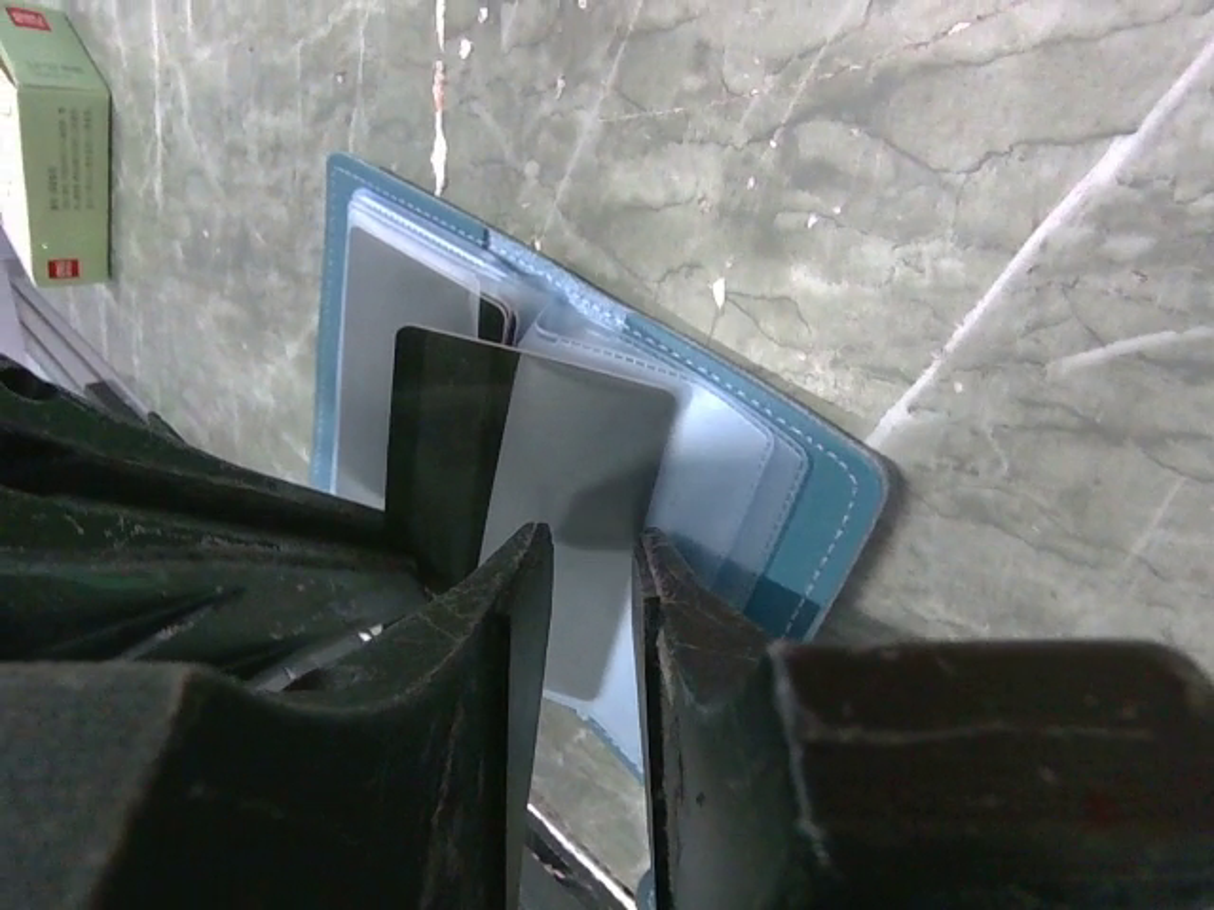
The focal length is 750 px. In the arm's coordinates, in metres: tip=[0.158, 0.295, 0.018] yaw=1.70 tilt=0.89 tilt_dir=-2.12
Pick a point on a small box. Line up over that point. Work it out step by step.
Small box: pixel (52, 86)
Where the gripper would land: (618, 527)
Error right in the picture ~ -0.301 m
Error up in the picture ~ 0.099 m
Picture right, in the arm's axes = (cos(yaw), sin(yaw)) = (cos(1.70), sin(1.70)) = (-0.129, 0.992)
Picture up, in the arm's axes = (-sin(yaw), cos(yaw)) = (-0.992, -0.129)
Move = error right * picture right + error up * picture up = -0.301 * (-0.129, 0.992) + 0.099 * (-0.992, -0.129) = (-0.059, -0.311) m
New position = tip + move = (0.158, 0.295) + (-0.059, -0.311) = (0.099, -0.016) m
Distance to move = sqrt((-0.059)**2 + (-0.311)**2) = 0.317 m
Lined up before the move (within 0.02 m)? 0.317 >= 0.02, so no
